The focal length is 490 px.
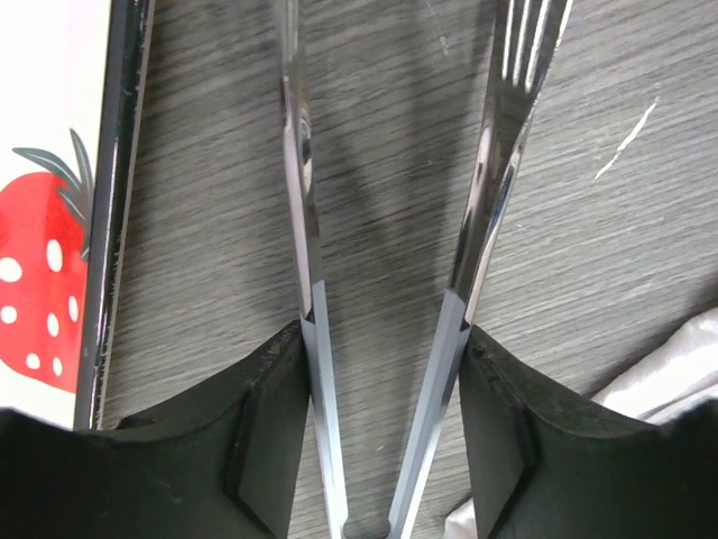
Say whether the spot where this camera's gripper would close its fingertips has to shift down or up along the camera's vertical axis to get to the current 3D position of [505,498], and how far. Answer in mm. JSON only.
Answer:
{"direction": "down", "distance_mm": 22}

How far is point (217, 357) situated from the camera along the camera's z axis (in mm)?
157

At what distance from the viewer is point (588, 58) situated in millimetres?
118

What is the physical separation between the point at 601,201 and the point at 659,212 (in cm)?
1.8

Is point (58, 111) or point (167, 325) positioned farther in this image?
point (167, 325)

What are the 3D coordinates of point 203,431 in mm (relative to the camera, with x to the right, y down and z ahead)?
(-21, 22, 68)

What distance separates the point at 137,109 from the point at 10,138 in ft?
0.125

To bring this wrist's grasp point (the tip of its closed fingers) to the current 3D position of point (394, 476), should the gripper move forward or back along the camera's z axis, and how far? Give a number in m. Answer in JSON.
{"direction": "forward", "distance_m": 0.032}

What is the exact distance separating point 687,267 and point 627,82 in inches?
2.45

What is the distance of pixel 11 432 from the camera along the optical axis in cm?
3.8

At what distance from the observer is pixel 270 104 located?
0.404ft

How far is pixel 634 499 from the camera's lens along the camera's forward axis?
0.151 feet

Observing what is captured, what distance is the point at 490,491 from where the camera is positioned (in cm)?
9.7

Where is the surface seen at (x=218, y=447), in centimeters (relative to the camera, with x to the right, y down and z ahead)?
(-2.0, 2.6, 7.1)

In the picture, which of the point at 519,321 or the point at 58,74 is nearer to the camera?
the point at 58,74

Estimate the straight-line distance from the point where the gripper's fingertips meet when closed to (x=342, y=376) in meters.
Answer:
0.023

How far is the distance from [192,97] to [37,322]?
0.082 m

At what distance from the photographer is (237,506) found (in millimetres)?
79

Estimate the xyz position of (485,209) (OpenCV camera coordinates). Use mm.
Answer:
(34, -16, 129)

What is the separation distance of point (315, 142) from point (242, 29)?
30mm

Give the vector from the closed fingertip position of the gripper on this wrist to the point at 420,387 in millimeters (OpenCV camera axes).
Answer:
(13, 21, 13)

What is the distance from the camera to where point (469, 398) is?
11.9 cm

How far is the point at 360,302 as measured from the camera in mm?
148

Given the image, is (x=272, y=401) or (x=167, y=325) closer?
(x=272, y=401)

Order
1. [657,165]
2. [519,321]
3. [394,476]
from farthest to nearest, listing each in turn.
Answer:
[394,476], [519,321], [657,165]

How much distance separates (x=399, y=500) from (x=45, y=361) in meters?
0.126

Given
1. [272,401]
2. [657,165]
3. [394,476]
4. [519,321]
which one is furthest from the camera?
[394,476]
